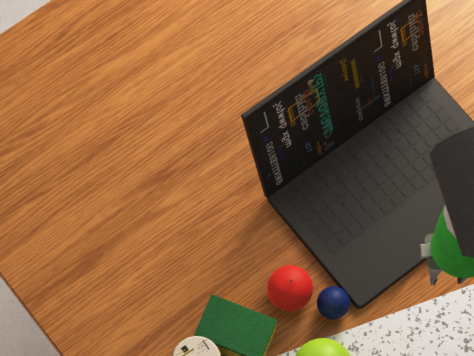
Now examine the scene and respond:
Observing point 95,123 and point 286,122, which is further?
point 95,123

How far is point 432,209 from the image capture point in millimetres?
2126

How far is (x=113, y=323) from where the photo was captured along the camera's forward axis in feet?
6.808

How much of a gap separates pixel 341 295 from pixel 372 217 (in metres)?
0.134

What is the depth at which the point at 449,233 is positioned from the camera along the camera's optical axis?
157.9cm

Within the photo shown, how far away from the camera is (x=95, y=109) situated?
2.189 m

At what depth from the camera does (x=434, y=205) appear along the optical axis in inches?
83.76

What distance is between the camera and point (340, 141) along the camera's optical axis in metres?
2.151

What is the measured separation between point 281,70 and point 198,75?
120 millimetres

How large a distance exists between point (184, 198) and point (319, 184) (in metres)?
0.190

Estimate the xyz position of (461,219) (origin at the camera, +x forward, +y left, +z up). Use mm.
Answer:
(1480, -218, -40)

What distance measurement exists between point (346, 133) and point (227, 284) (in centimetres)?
27.3

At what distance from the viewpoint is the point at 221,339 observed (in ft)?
6.649

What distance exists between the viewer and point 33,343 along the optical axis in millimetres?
2983

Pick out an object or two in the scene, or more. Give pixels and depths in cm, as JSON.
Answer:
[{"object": "sponge", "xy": [235, 328], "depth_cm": 203.2}, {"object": "ball", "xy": [333, 302], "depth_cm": 204.2}]

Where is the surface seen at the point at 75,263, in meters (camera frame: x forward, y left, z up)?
(2.105, 0.222, -0.118)
